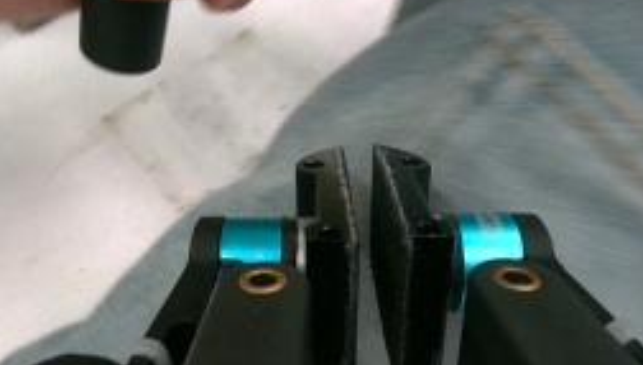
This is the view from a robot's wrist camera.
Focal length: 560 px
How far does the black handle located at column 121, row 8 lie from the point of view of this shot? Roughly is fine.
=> 17 centimetres
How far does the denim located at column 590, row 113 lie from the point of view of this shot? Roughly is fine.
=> 19 centimetres
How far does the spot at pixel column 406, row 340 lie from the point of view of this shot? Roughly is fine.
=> 9 centimetres
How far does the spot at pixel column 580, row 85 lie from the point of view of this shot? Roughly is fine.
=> 19 centimetres
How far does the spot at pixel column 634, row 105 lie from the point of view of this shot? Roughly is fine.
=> 19 centimetres
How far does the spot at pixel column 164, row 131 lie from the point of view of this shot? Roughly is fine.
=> 22 centimetres
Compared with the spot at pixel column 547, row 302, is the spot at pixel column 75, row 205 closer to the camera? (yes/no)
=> no
